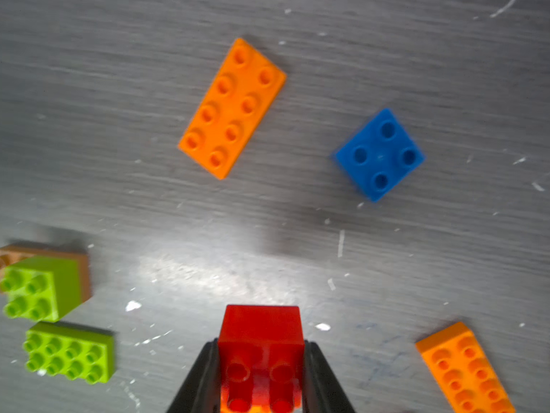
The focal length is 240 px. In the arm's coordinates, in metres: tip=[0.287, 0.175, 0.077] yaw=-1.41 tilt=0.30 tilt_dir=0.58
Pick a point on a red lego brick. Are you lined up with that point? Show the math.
Red lego brick: pixel (260, 327)
Spot straight below the gripper: (271, 353)
Gap right in the image ≈ -0.004 m
Gap up in the image ≈ 0.011 m
Image right, in the arm's axes = (cos(yaw), sin(yaw)) = (cos(-1.41), sin(-1.41)) = (0.160, -0.987)
Image up, in the arm's axes = (-sin(yaw), cos(yaw)) = (0.987, 0.160)
Move = gap right · image right + gap up · image up = -0.004 · (0.160, -0.987) + 0.011 · (0.987, 0.160) = (0.010, 0.006) m
Goal = tip + move = (0.287, 0.175) + (0.010, 0.006) = (0.297, 0.181) m
Length of the move = √(0.010² + 0.006²) = 0.012 m
Lined up (within 0.02 m)? 0.012 < 0.02, so yes
